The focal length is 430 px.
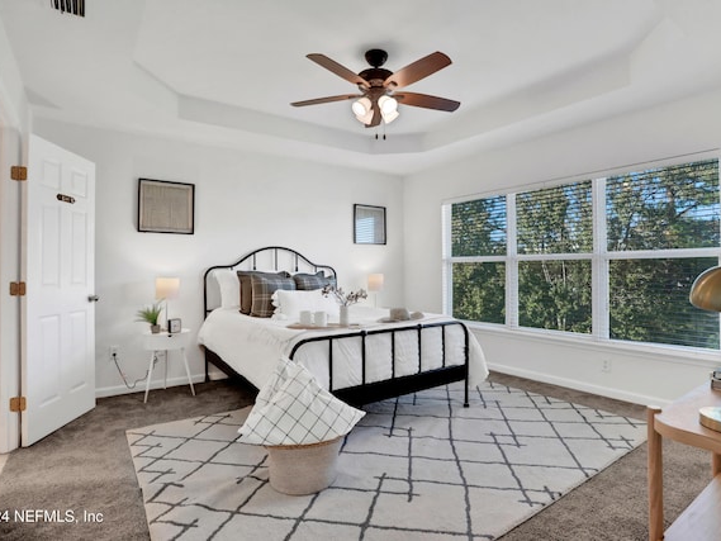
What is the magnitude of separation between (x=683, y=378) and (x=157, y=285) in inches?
176

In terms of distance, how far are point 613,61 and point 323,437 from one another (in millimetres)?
3292

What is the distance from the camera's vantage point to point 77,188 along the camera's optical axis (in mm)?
3401

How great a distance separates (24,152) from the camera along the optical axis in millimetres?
2906

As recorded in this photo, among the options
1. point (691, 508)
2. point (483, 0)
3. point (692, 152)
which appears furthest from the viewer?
point (692, 152)

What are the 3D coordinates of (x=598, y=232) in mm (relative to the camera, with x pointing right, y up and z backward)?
(2187, 349, -3909)

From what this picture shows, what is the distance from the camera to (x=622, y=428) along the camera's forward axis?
300cm

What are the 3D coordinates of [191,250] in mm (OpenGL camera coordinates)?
(-1718, 208, -4433)

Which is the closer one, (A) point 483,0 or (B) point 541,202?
(A) point 483,0

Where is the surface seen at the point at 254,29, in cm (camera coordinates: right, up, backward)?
(-69, 156, -280)

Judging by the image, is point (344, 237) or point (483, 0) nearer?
point (483, 0)

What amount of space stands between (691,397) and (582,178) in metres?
2.75

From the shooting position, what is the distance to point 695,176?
10.8 ft

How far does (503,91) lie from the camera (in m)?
3.74

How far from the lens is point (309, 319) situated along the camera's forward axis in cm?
329

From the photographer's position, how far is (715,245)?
3.21 meters

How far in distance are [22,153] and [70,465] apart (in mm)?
2030

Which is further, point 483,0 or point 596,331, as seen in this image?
point 596,331

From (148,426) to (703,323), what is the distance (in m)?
4.26

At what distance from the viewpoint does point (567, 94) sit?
3.48 m

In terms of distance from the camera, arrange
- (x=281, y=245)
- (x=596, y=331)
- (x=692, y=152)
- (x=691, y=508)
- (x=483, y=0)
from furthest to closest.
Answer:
(x=281, y=245) > (x=596, y=331) > (x=692, y=152) > (x=483, y=0) > (x=691, y=508)

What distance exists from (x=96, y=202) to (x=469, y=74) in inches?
135

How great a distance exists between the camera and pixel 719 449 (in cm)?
131
